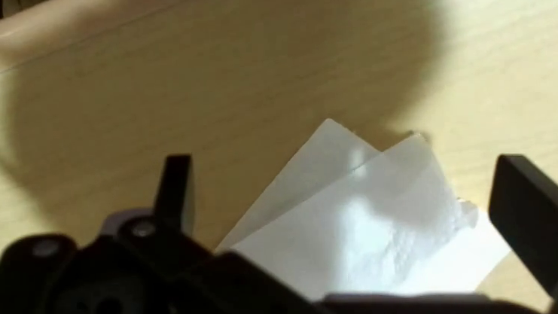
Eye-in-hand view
Query: From this vantage point, how far off is the cloth at (352, 228), in millimeters?
Result: 311
Query: How far is the cloth at (352, 228) from the point at (53, 6), in millimeters?
Result: 201
Query: which is nearer, the point at (158, 142) or the point at (188, 279)
Result: point at (188, 279)
Query: How much distance separates the camera from the point at (53, 6), in millimeters?
Result: 279
